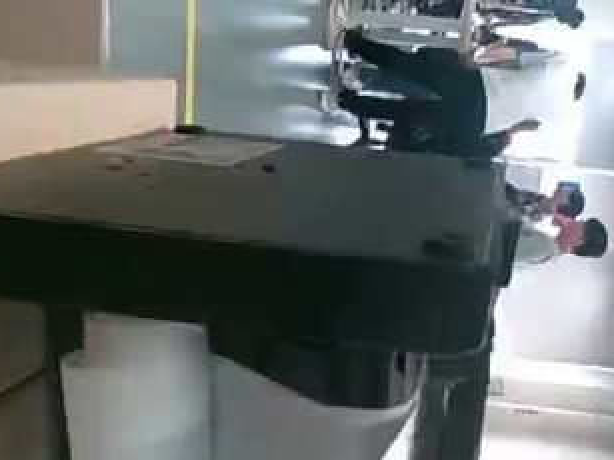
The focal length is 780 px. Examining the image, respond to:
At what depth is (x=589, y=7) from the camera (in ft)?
21.114

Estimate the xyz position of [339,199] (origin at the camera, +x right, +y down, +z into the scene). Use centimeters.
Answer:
(1.0, -0.9, 22.7)

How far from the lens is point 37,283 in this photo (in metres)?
0.191

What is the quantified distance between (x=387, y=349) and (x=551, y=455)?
6.699 metres

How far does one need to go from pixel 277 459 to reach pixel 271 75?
121.84 inches

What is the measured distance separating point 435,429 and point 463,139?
3793 mm

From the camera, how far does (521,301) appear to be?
6508 mm

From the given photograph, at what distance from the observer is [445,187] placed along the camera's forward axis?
0.844 ft

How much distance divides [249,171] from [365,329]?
10.6cm

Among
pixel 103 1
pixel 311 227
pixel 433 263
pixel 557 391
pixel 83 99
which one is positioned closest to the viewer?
pixel 433 263

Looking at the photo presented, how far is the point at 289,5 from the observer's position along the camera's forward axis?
132.66 inches

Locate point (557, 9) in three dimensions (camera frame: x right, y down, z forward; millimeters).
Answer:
(1890, -1673, 5772)

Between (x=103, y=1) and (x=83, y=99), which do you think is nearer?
(x=83, y=99)

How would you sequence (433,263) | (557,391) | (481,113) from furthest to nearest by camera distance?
(557,391) → (481,113) → (433,263)

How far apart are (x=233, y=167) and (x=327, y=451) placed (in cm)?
11.5

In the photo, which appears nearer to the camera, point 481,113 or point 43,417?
point 43,417

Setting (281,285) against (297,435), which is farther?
(297,435)

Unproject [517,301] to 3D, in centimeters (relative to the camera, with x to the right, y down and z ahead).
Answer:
(181.9, 61.3, 651.4)

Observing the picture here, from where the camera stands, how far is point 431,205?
0.748 ft

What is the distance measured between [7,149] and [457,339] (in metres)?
0.158

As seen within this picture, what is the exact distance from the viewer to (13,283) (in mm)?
192

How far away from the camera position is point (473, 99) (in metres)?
3.760

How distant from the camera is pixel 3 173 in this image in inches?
9.27
